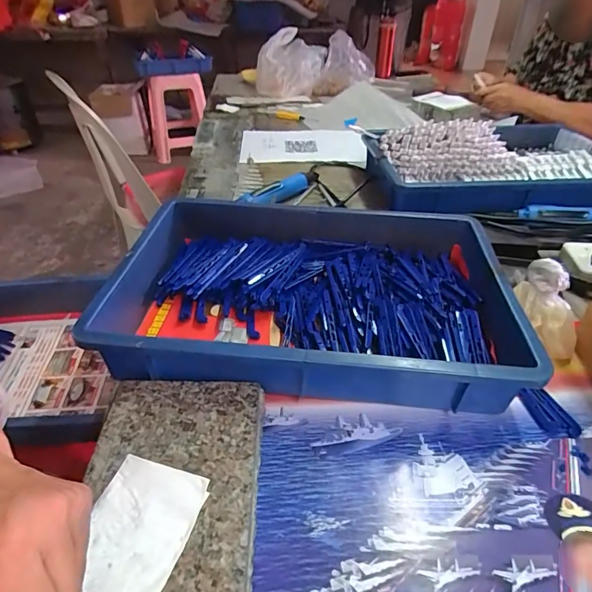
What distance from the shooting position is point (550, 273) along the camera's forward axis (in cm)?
46.2

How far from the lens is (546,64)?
3.714ft

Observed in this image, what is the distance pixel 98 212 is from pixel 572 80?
1989mm

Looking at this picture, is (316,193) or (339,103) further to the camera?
(339,103)

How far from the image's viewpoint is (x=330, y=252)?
1.931 ft

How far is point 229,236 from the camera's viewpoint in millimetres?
605

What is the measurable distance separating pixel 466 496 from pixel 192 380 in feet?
0.865

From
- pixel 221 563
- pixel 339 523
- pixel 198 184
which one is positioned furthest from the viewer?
pixel 198 184

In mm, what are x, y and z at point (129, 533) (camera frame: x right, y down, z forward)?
(-119, 170, 298)

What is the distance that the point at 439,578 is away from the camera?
30.2 cm

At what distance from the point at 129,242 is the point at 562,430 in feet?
3.566

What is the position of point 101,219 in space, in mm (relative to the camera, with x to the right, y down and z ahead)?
(-953, -375, 2042)

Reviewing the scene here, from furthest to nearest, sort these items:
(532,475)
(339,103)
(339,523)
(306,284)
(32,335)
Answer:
(339,103), (32,335), (306,284), (532,475), (339,523)

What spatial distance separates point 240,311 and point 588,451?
14.92 inches

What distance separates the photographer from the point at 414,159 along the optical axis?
2.511ft

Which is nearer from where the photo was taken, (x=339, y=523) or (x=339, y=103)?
(x=339, y=523)

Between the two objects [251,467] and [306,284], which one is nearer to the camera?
[251,467]

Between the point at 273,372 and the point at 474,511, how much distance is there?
0.202 meters

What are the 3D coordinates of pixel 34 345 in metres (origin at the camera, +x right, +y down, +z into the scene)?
(-0.436, 0.082, 0.694)

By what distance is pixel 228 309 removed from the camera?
508mm

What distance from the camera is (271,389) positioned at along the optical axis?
41.6 cm

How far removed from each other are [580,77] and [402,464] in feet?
3.851

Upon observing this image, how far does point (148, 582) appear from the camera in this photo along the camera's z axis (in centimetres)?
26.9
